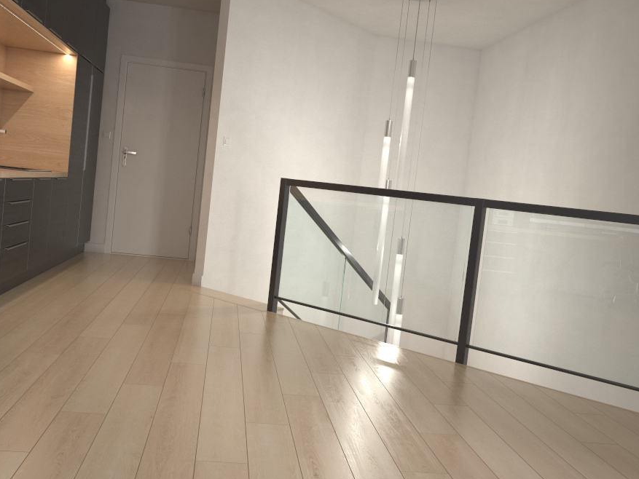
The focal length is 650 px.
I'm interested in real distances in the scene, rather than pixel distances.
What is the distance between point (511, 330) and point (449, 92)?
420 cm

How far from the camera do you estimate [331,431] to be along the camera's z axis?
2615 mm

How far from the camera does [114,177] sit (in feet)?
22.6

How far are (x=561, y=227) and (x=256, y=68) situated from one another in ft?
10.5

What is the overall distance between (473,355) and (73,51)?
482 centimetres

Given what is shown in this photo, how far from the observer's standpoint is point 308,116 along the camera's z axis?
21.0 ft

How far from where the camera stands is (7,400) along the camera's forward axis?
254 centimetres

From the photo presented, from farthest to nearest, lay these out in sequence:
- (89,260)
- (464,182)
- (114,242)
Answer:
(464,182), (114,242), (89,260)

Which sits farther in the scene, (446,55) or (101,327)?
(446,55)

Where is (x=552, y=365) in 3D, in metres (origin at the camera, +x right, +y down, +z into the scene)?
(1.29, 0.70, 3.63)

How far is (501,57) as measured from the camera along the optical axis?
6.73 m

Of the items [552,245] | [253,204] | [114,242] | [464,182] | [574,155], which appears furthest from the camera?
[464,182]

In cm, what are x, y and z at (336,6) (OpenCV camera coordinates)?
(16, -224, 615)

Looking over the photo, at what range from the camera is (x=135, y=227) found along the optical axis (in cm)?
698

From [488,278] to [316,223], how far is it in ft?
4.32

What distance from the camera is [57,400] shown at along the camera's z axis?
2.61 m

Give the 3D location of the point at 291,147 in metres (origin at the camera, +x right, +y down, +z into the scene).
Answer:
(-0.27, -0.90, 6.25)

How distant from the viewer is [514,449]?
2648mm

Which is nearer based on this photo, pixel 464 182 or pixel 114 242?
pixel 114 242

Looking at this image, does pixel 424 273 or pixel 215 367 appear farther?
pixel 424 273

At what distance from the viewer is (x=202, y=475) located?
2108 millimetres

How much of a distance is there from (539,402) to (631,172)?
1.94 meters

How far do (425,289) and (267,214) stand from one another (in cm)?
239
